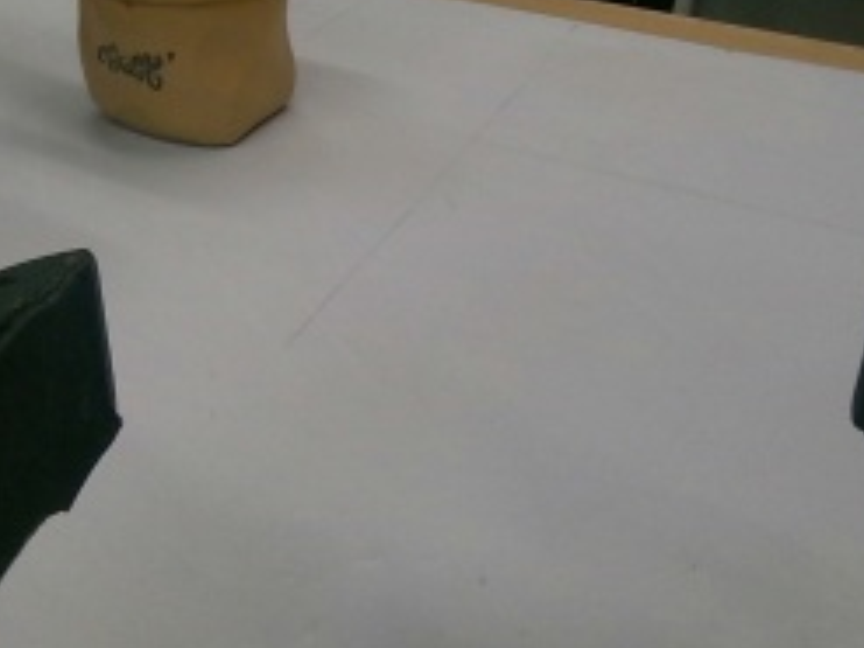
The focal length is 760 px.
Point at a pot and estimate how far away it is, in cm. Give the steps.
Location: (183, 22)
Edge pixels: (77, 27), (284, 18)
Span in the image = sqrt((284 - 77)^2 + (27 - 18)^2) = 207 px
True span: about 7.8 cm
Distance from the camera = focal length * true span / span in the image = 760 * 7.8 / 207 = 28.6 cm
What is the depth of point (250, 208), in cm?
26.6
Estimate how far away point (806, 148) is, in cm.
30.6
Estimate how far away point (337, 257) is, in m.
0.245
